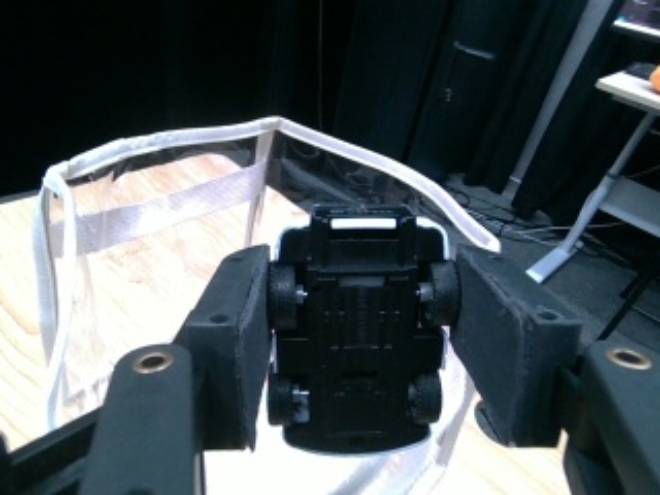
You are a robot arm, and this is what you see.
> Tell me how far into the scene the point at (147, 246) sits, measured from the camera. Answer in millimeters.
494
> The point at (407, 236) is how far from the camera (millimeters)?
99
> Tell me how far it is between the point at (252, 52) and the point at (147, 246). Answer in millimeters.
1158
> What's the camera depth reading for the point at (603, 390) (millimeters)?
61
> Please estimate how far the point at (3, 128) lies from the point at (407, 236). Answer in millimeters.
1347
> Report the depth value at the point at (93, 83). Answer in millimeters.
1196
